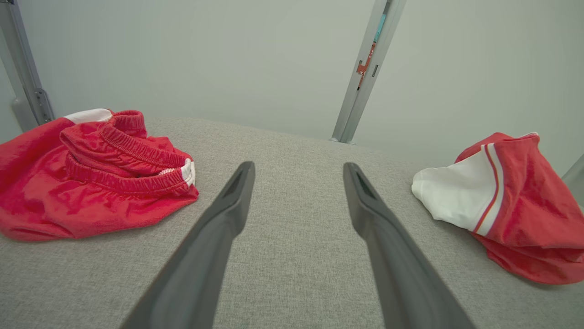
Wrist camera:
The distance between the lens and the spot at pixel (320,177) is 12.8 inches.
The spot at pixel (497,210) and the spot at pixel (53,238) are 17.3 inches apart.
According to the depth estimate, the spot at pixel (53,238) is 7.1 inches from the camera.
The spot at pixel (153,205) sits 8.6 inches from the camera.
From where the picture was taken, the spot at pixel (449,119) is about 29.3 inches away.
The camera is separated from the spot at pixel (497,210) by 9.5 inches.
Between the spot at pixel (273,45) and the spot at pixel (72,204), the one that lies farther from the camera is the spot at pixel (273,45).
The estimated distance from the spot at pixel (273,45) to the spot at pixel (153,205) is 21.8 inches.
